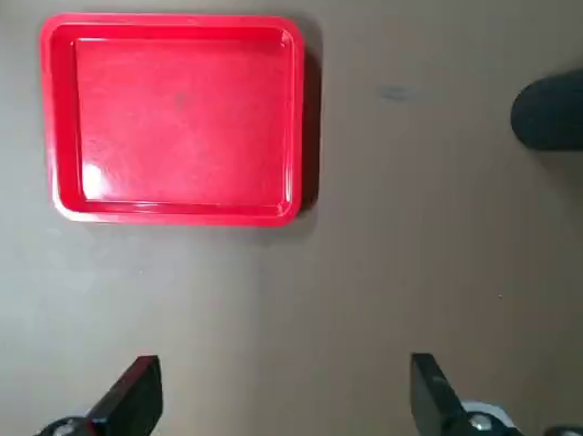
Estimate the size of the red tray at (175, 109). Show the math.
Actual size ≈ 32.7 cm
Edges: (46, 116), (301, 120)
Size in the image = √((301 - 46)² + (120 - 116)²) = 255 px
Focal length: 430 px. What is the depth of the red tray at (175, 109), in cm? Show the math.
Depth = focal length · actual size / size in the image = 430 · 32.7 / 255 = 55.1 cm
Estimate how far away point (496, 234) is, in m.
0.588
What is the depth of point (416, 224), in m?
0.587
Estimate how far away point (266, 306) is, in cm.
60.7
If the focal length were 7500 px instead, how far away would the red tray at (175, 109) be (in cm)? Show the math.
Depth = focal length · actual size / size in the image = 7500 · 32.7 / 255 = 961.8 cm
